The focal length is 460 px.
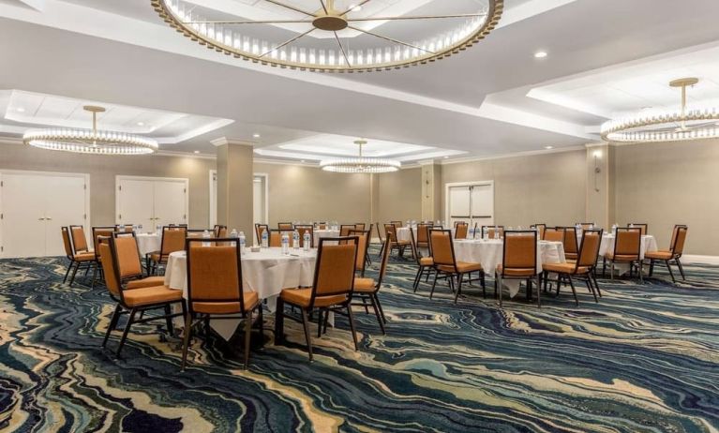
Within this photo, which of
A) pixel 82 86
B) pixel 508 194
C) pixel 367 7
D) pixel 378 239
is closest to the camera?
pixel 367 7

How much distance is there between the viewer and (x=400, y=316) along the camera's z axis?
5012mm

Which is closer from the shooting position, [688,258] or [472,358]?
[472,358]

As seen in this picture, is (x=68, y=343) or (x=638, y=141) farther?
(x=638, y=141)

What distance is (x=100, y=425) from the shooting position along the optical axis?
96.4 inches

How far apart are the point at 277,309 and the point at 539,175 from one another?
11175 millimetres

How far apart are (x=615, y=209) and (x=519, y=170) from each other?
289 cm

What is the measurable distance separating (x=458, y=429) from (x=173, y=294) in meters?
2.49

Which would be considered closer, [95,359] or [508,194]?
[95,359]

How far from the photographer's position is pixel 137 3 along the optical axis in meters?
4.28

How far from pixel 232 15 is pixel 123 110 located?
5.90 meters

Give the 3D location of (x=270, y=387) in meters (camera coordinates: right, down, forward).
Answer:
(-0.58, 1.11, 2.98)

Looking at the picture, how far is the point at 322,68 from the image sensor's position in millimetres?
3953

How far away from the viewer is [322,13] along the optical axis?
3.15 meters

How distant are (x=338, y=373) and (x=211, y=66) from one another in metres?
3.88

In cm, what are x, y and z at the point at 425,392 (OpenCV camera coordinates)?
(41, 111, 289)

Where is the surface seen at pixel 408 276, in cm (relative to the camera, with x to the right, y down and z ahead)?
(86, 107, 810)

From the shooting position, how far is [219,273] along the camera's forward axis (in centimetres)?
325

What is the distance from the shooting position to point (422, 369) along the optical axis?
330cm

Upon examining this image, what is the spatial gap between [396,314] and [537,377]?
212cm

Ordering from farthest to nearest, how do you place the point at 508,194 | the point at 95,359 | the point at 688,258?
1. the point at 508,194
2. the point at 688,258
3. the point at 95,359

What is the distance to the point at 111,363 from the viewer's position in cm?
345

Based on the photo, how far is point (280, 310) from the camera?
13.0 feet
